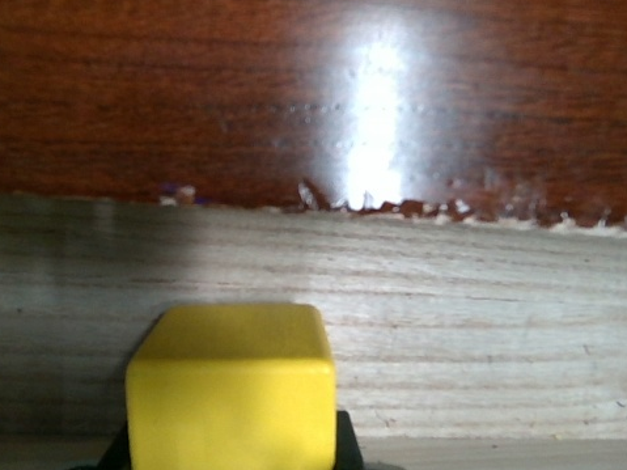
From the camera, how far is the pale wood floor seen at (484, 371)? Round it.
20 centimeters.
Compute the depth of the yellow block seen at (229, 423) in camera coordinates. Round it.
The depth is 12 centimeters.
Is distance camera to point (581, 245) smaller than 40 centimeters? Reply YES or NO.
YES.
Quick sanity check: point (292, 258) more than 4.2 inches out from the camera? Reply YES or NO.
YES.
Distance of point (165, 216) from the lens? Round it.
About 17 centimeters.
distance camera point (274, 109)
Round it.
9 centimeters from the camera.
